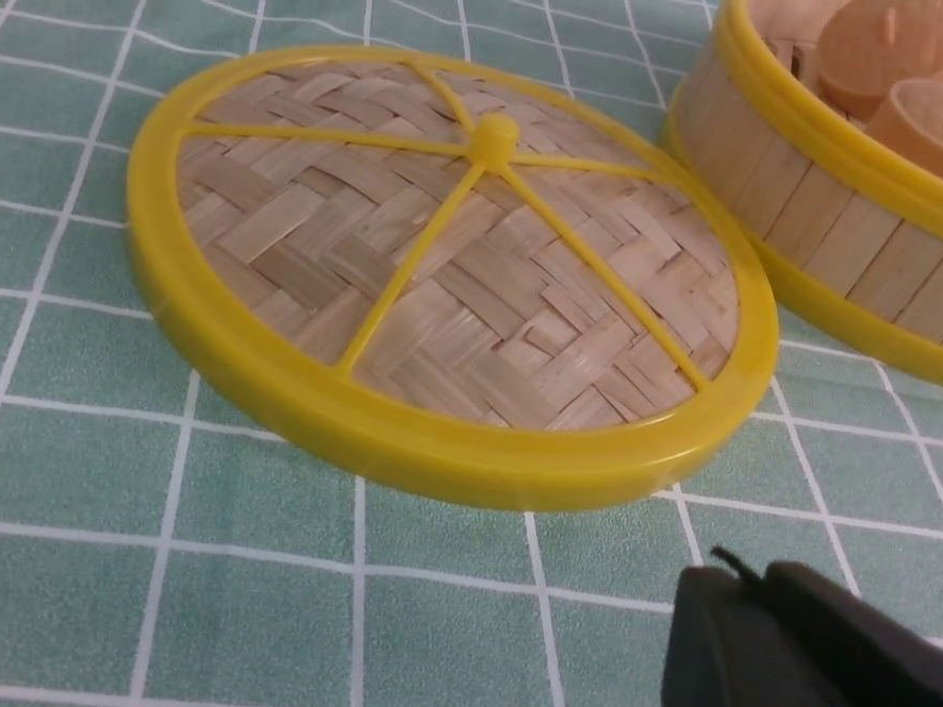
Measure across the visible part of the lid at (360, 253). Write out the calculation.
True span ≈ 20.4 cm
Edge pixels: (129, 185), (768, 374)
Span in the image = sqrt((768 - 129)^2 + (374 - 185)^2) = 666 px
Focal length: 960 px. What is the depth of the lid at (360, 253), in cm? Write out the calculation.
Depth = focal length * true span / span in the image = 960 * 20.4 / 666 = 29.4 cm
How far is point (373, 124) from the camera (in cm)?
31.8
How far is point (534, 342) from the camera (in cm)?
27.2
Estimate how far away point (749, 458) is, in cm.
29.5
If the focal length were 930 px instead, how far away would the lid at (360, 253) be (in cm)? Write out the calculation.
Depth = focal length * true span / span in the image = 930 * 20.4 / 666 = 28.5 cm
